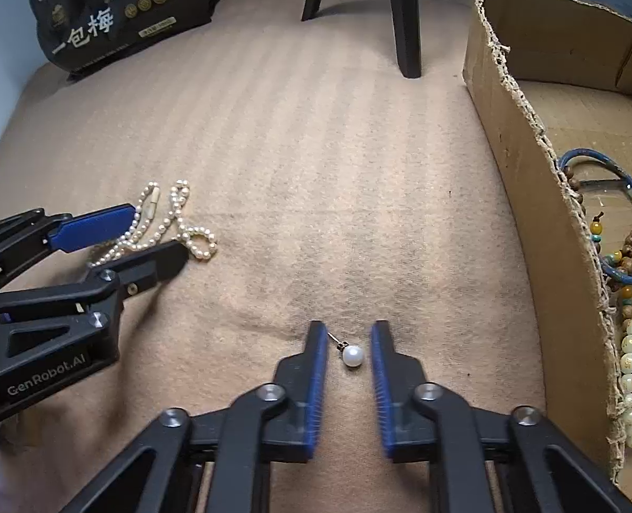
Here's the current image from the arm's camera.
Hey, which is nearer the camera, the pearl stud earring at (352, 355) or the cardboard box at (527, 151)? cardboard box
please estimate depth for point (369, 357)
In mm, please. 117
How far back from the lens is point (211, 68)? In mm, please. 209
How much further away from here is point (371, 102) than point (339, 372)? In mm, please. 46
What's the distance from my viewpoint to point (580, 130)? In mm, please. 121
Point (329, 265) is how far from the camera? In mm, please. 133
In this picture, how far from the camera is point (229, 38)? In mm, please. 225
Point (339, 372) from the cardboard box at (527, 151), distance? In mm, please. 102
